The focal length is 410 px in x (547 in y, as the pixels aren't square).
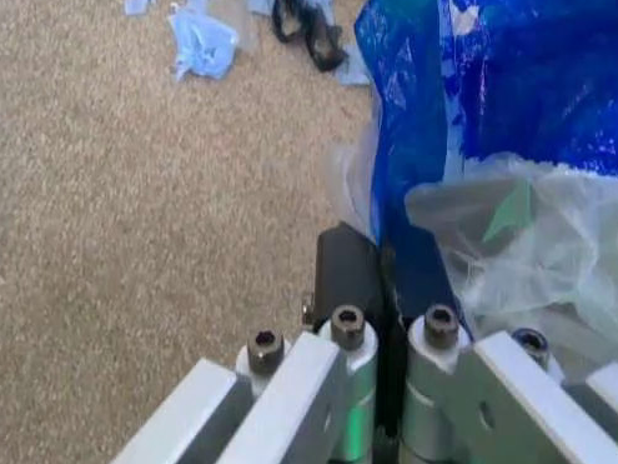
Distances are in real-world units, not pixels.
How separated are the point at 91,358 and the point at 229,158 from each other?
0.493 ft

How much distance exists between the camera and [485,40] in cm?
10.8

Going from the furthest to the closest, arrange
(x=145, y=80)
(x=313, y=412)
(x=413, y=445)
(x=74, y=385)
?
1. (x=145, y=80)
2. (x=74, y=385)
3. (x=413, y=445)
4. (x=313, y=412)

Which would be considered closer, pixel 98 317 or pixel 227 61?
pixel 98 317

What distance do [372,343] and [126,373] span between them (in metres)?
0.23

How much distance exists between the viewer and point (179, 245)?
309 mm

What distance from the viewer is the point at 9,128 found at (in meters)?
0.29

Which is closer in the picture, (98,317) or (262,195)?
(98,317)

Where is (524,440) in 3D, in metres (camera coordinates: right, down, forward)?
(0.035, 0.025, 0.064)

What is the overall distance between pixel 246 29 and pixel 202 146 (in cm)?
11.0

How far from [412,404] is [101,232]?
263mm

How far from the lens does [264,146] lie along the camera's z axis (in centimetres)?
36.3

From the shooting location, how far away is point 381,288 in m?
0.10

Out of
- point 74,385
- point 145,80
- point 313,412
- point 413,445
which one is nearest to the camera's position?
point 313,412

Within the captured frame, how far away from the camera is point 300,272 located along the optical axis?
1.126ft

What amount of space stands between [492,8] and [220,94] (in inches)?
11.35

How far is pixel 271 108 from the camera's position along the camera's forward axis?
37.8cm

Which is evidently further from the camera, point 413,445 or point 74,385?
point 74,385

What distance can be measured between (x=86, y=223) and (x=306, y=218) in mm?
168

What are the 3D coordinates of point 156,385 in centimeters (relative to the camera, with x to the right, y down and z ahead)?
(-10.1, 7.6, 27.8)

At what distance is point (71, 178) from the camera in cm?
29.4

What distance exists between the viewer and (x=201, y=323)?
30.0cm

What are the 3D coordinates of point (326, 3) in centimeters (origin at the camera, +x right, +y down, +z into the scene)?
(2.1, -19.2, 44.6)
